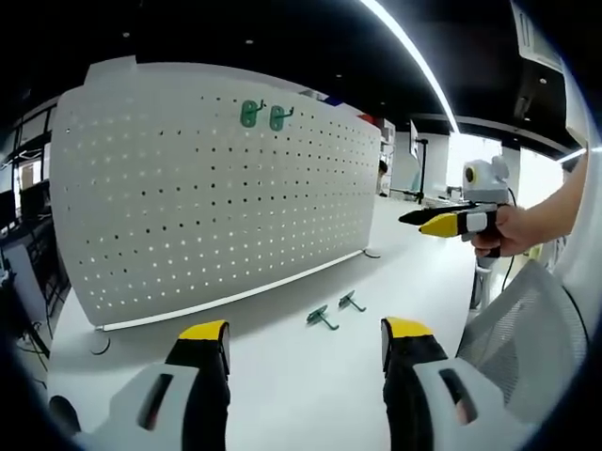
**Given 40 cm, is the white pegboard located at column 207, row 197 nearer the camera than that? Answer yes or no.**
Yes.

**Tell me how far into the scene the white table located at column 282, row 386 sits, measured from the camera.**
Approximately 18.2 cm.

**Tell me the distance from the viewpoint to the spot at column 296, row 245.**
I'd say 40.0 cm.

**What's the distance from my viewpoint to the spot at column 180, row 250?**
It's about 25.0 cm away.

**At what distance from the camera does the spot at column 455, row 266 appear?**
That's 49.8 cm.

**Of the spot at column 180, row 326 and the spot at column 323, row 187, which has the smaller depth?**
That's the spot at column 180, row 326.

**Please tell me the depth of the spot at column 352, row 299 as seen from the camera.**
36.5 cm.

